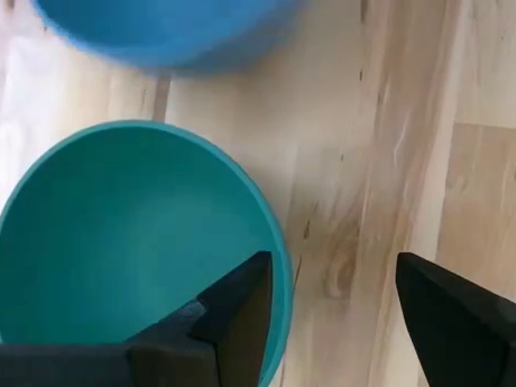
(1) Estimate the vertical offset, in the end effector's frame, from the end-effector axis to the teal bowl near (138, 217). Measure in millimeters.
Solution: The gripper's vertical error to the teal bowl near (138, 217), expressed in its own frame, is 26 mm down.
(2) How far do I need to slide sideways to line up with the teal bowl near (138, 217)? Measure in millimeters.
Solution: Compared with the fingertips, the teal bowl near (138, 217) sits off to the side by 111 mm to the left.
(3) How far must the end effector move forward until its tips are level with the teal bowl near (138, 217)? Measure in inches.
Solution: The forward offset of the teal bowl near (138, 217) from the gripper's fingertips along the gripper's pointing direction is 4.2 in.
